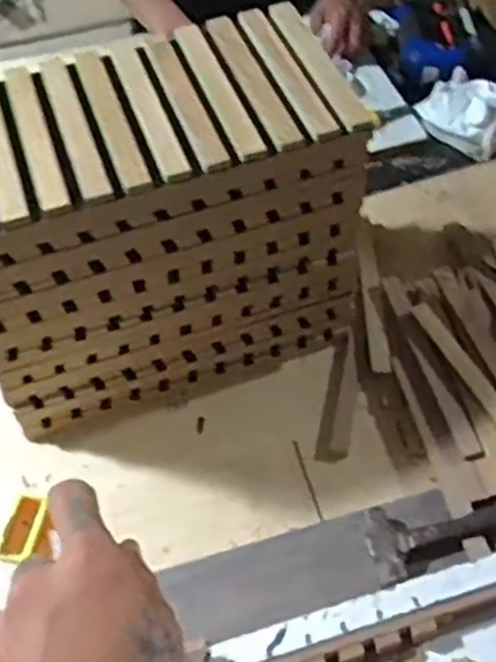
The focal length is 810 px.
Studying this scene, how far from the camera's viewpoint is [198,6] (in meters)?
1.29

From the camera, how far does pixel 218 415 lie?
0.85m

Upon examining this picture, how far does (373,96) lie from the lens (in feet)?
3.72

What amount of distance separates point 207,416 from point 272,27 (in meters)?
0.39

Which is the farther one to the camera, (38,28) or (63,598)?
(38,28)

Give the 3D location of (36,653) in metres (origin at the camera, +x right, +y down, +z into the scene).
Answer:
(-0.076, 0.116, 0.301)

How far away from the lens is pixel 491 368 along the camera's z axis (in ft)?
2.74

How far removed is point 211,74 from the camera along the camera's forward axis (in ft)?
2.23

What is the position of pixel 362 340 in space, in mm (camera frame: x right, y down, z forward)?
(124, 10, 877)

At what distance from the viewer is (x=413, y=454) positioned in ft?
2.66

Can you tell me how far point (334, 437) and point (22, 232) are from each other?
388 millimetres

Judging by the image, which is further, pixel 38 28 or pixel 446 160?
pixel 38 28

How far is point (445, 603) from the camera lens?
2.257ft

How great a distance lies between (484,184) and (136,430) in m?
0.55

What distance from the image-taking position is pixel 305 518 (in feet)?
2.58

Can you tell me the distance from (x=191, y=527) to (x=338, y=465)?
0.16 meters

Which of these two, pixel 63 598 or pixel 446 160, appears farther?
pixel 446 160

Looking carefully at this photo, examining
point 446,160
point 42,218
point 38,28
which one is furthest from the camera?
point 38,28

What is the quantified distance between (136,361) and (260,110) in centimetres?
28.4

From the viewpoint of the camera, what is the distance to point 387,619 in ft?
2.22

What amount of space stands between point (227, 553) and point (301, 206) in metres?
0.32

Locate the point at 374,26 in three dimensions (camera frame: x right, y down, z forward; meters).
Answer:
(0.186, -0.449, 1.169)

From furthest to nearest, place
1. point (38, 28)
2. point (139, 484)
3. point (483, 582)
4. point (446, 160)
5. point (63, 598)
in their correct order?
point (38, 28)
point (446, 160)
point (139, 484)
point (483, 582)
point (63, 598)
